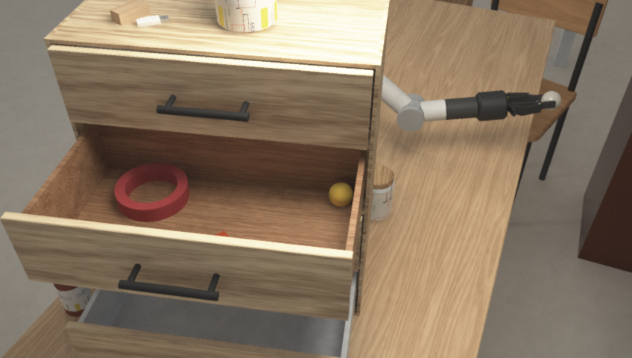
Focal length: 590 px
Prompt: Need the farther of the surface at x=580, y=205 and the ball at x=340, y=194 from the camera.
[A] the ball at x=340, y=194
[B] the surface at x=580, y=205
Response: B

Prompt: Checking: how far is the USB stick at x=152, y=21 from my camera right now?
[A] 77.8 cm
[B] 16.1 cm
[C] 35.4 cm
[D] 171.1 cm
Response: A

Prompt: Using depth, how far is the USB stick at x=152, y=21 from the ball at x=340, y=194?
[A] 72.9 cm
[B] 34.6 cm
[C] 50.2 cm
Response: B

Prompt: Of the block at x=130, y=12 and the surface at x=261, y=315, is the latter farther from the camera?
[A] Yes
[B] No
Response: A

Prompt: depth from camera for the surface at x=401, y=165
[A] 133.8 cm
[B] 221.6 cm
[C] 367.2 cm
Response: A

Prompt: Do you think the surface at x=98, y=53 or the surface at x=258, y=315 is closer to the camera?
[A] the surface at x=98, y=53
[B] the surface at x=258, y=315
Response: A

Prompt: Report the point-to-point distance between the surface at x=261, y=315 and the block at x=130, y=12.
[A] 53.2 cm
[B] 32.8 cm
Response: A

